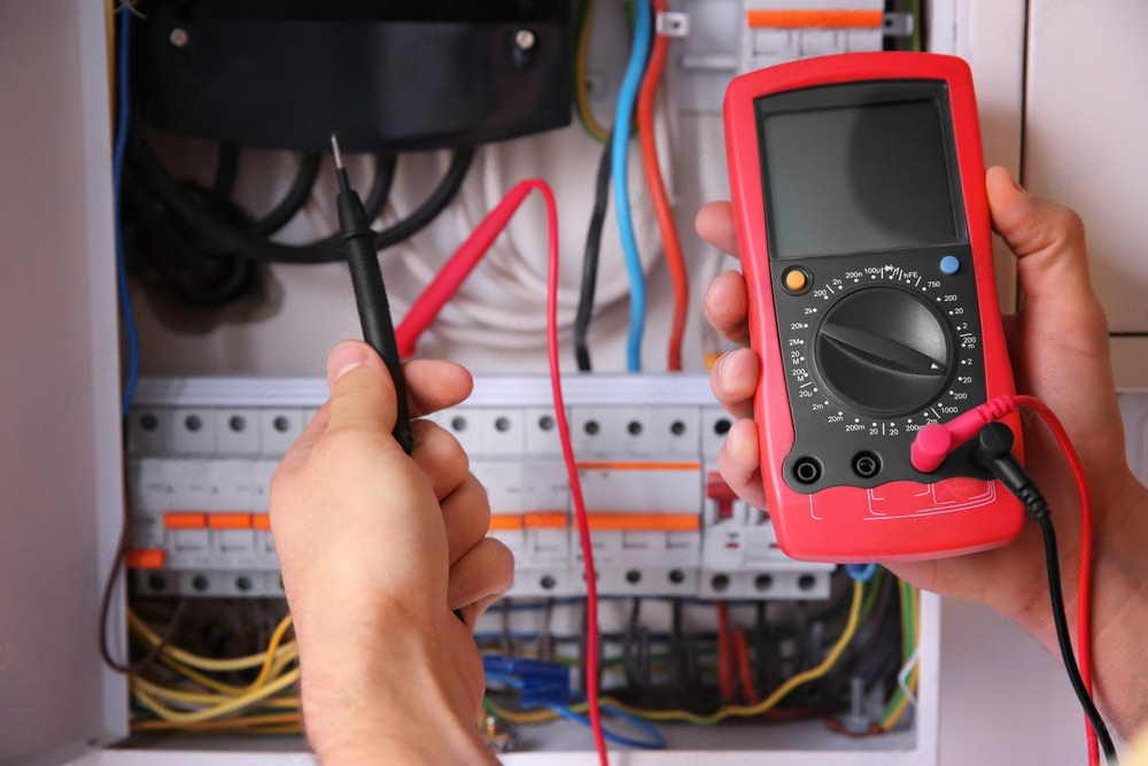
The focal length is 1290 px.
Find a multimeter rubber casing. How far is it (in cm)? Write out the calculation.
Position in the image: (869, 300)
Endpoints: (845, 55), (890, 558)
Size in the image = √((890 - 845)² + (558 - 55)²) = 505 px
True size ≈ 17.8 cm
Depth = focal length × true size / size in the image = 1290 × 17.8 / 505 = 45.5 cm
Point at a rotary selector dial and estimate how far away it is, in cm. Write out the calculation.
Position in the image: (881, 347)
Endpoints: (782, 349), (979, 342)
Size in the image = √((979 - 782)² + (349 - 342)²) = 197 px
True size ≈ 6.9 cm
Depth = focal length × true size / size in the image = 1290 × 6.9 / 197 = 45.2 cm
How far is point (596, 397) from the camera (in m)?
0.54
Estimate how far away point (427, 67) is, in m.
0.54
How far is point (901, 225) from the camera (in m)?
0.46
